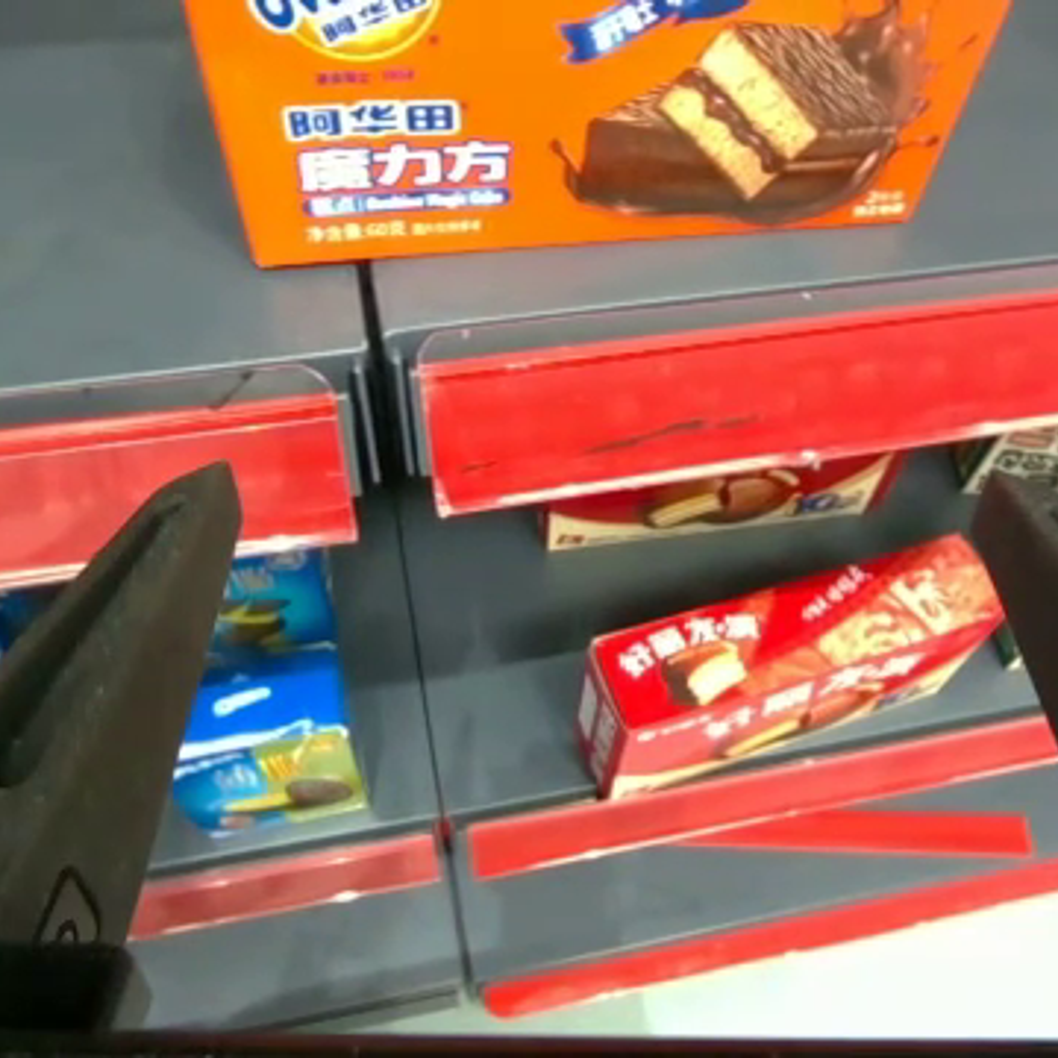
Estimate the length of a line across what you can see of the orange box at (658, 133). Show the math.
Physical size ≈ 18.4 cm
Opposite edges: (221, 133), (947, 133)
Apparent size = 947 − 221 = 726 px
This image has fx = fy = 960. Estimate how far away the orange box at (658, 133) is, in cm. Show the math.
Depth = focal length × physical size / apparent size = 960 × 18.4 / 726 = 24.3 cm
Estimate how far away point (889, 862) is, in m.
0.96
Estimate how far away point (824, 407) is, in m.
0.27
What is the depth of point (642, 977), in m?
0.91
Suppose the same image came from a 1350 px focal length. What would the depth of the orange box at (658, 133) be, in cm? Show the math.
Depth = focal length × physical size / apparent size = 1350 × 18.4 / 726 = 34.2 cm
